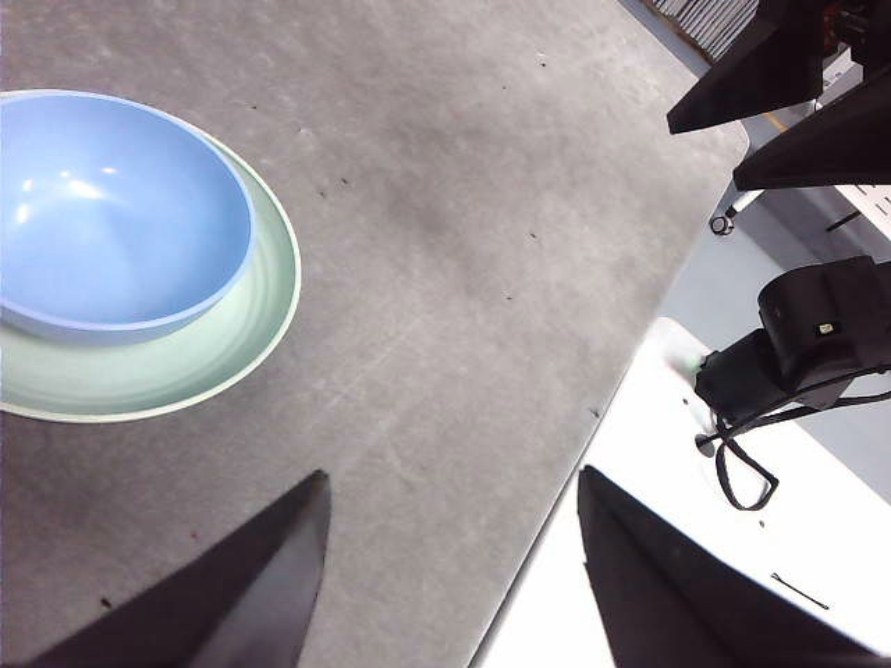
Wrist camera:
Which half of the picture (left or right) would you mask so that the part of the green plate at 50,382 stays visible?
right
Suppose the green plate at 50,382 gets bumped leftward in the photo. Does that move it toward the centre?
no
